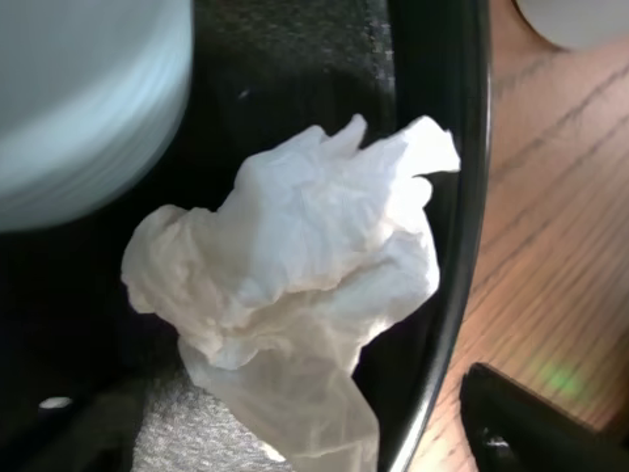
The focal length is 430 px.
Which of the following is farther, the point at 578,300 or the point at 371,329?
the point at 578,300

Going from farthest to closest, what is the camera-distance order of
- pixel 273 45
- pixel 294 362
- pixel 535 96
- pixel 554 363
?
pixel 554 363 > pixel 535 96 > pixel 273 45 > pixel 294 362

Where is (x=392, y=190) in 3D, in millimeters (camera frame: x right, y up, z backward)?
(15, 9, -82)

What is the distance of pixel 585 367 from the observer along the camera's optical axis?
169 millimetres

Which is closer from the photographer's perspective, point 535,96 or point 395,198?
point 395,198

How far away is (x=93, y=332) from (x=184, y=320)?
3.3 centimetres

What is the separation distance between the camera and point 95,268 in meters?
0.094

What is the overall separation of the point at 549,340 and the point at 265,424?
0.406 ft

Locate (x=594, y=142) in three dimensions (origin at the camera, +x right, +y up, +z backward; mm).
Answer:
(100, 33, -153)

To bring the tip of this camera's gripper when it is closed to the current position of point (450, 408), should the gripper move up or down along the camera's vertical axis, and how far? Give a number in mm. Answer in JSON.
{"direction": "down", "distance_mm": 24}

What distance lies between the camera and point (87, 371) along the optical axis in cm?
9.6

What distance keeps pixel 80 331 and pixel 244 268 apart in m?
0.046

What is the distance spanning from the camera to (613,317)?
17.1 cm

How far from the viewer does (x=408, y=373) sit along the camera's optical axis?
11.3 cm

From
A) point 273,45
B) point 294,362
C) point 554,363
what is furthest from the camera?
point 554,363

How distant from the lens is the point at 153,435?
103mm

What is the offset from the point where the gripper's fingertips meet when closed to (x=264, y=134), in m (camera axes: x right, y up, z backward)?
(-0.009, 0.059, -0.009)

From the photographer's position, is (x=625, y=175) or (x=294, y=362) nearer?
(x=294, y=362)

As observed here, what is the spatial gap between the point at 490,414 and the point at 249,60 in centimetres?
9.2

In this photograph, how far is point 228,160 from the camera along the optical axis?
102 millimetres

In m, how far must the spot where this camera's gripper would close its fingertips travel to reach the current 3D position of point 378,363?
0.029

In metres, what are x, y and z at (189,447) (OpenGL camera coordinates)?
(-0.032, -0.054, -0.107)

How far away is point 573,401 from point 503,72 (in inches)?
5.08

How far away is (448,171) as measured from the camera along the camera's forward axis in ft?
0.344

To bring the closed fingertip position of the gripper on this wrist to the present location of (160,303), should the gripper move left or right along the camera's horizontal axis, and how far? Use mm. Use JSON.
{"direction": "left", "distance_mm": 25}

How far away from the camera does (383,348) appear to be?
115mm

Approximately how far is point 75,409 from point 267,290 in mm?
38
